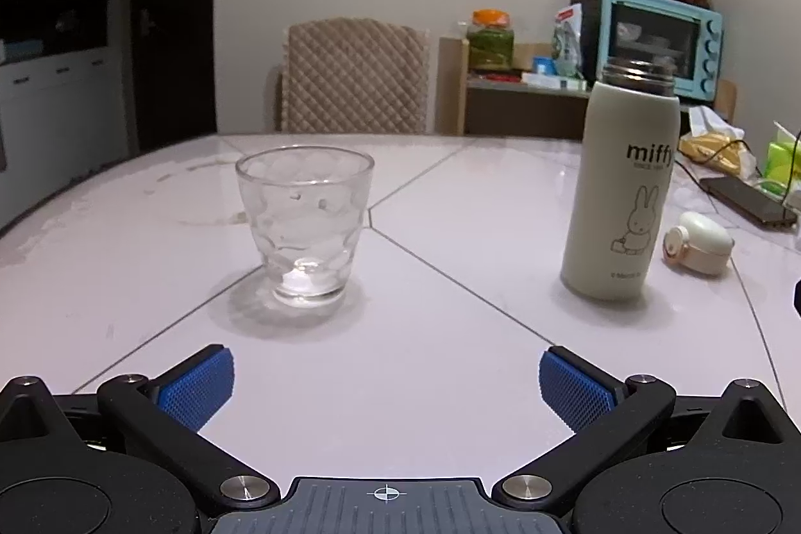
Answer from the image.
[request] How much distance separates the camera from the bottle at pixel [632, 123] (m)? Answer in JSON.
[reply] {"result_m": 0.267}
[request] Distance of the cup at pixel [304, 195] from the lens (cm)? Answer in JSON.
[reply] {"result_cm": 26.1}
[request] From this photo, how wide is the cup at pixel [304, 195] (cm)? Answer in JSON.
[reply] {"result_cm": 6.8}
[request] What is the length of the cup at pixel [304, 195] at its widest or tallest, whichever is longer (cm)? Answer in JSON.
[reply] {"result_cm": 11.2}
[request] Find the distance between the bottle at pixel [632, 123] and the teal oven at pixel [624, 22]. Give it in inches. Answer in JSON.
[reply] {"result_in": 45.7}
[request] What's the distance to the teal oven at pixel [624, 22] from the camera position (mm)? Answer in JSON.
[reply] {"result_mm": 1162}
